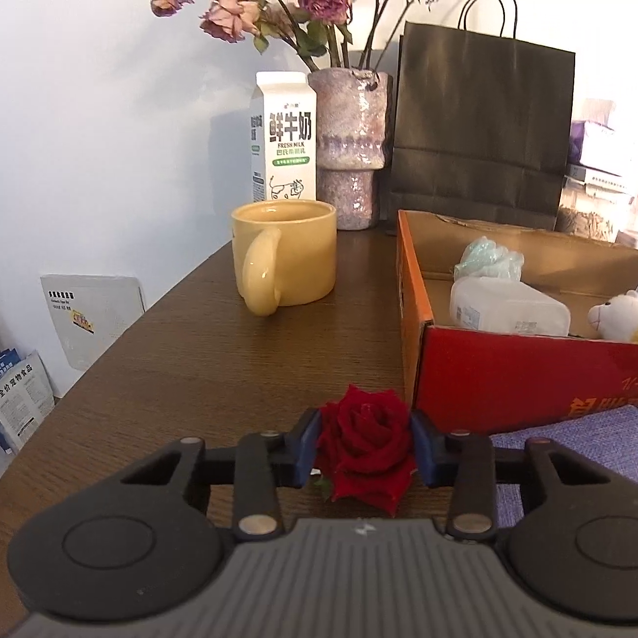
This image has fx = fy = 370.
(1) If the white plastic pack were turned to face the yellow mug, would it be facing to the left or right in the photo?
Solution: left
(2) Suppose the image is rotated so its right edge becomes the top edge. Would the white plastic pack be above or below the red rose at (369, 444)?
Solution: above
(3) Which direction should the white plastic pack be pushed, toward the camera or away from the camera, so it ends up the same distance from the lens as the red rose at (369, 444)?
Solution: toward the camera
(4) If the red rose at (369, 444) were picked up and set down right beside the white plastic pack, would it have moved mostly away from the camera or toward the camera?
Solution: away from the camera
